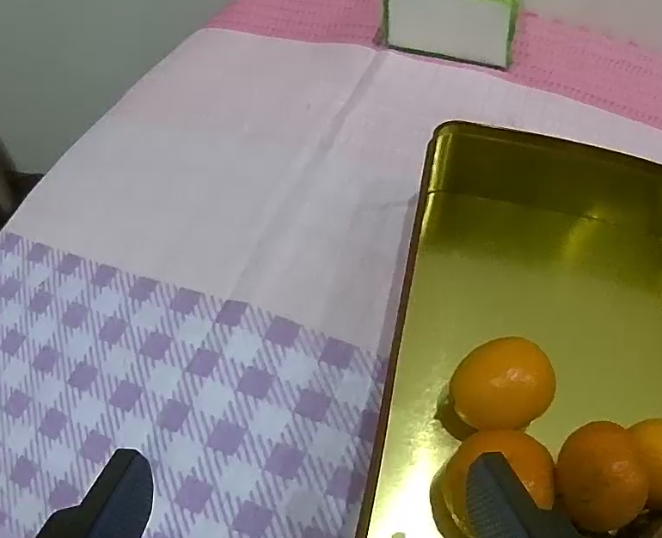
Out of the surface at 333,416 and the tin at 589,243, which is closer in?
surface at 333,416
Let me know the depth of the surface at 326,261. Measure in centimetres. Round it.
25
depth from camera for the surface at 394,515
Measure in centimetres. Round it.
18
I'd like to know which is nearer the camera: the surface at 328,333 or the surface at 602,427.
surface at 602,427
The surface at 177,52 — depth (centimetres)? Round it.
40
